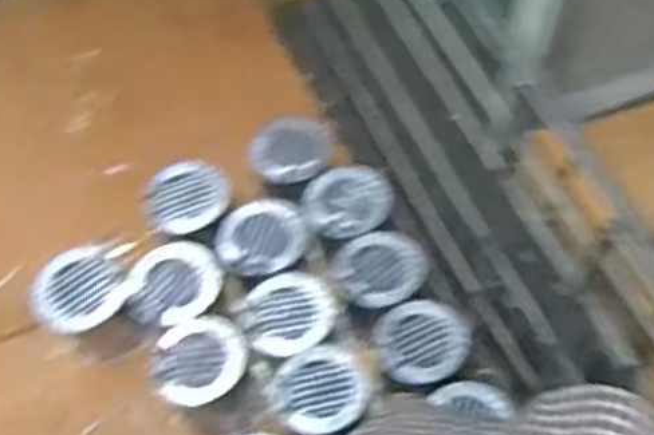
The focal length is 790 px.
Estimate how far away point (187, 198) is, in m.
0.841
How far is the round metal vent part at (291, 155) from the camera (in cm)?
90.4
